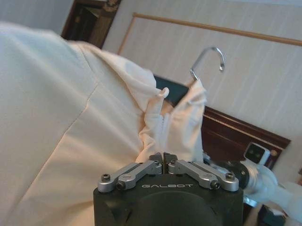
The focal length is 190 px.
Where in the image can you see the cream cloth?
(94, 122)

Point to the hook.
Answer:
(198, 59)

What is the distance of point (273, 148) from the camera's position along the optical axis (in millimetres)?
1517
